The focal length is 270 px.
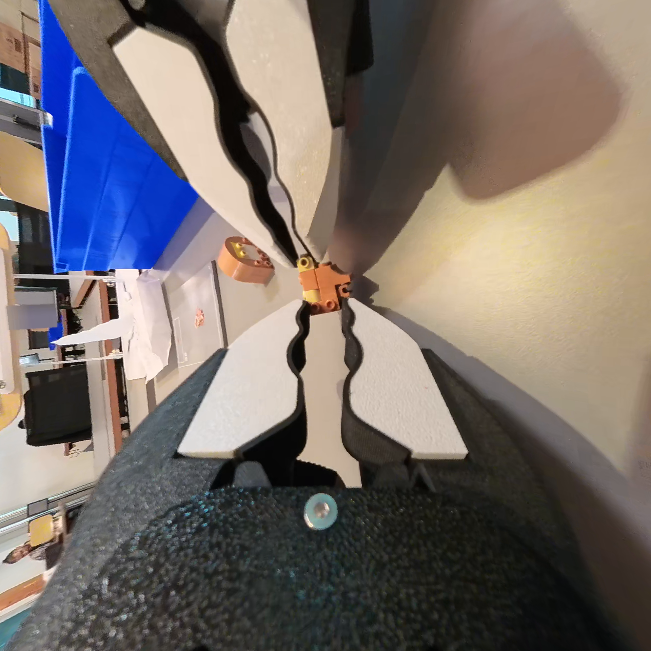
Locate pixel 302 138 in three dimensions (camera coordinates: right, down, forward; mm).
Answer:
(-8, -65, 95)

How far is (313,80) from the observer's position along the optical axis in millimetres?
85

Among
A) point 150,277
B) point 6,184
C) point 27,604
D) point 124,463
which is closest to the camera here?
point 124,463

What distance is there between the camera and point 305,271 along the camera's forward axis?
13.6cm

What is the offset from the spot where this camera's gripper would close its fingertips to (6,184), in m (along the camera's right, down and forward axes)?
(-1.529, -0.664, 1.169)

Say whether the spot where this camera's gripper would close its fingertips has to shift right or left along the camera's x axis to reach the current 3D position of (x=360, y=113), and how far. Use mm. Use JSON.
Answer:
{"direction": "right", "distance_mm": 19}

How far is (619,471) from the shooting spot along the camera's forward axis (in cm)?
8.8

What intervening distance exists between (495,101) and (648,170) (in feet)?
0.185

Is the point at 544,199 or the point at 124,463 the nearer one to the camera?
the point at 124,463

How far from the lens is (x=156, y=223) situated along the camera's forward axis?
30.4 cm

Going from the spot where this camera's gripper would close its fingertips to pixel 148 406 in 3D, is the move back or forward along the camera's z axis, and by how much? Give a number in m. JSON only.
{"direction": "forward", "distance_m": 0.309}

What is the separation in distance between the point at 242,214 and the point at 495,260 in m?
0.105

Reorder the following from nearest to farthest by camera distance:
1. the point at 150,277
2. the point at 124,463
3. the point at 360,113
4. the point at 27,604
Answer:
1. the point at 124,463
2. the point at 360,113
3. the point at 150,277
4. the point at 27,604

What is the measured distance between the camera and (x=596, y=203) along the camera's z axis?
3.48 inches

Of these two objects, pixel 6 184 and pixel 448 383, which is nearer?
pixel 448 383

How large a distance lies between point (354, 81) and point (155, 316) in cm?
32.9

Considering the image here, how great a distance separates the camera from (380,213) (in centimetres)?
14.2

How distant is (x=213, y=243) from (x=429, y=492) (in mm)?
275

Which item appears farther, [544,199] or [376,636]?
[544,199]

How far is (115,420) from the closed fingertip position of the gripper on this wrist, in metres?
1.706

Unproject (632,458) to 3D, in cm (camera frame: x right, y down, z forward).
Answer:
(9.6, 4.2, 8.6)

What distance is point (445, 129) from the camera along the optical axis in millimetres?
119

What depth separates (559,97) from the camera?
9.3 centimetres

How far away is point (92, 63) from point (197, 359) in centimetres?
25.4

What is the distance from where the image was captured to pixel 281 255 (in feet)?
0.423

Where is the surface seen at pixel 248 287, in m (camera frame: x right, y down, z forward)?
(-0.065, -0.032, 0.231)

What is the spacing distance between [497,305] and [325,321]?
94 millimetres
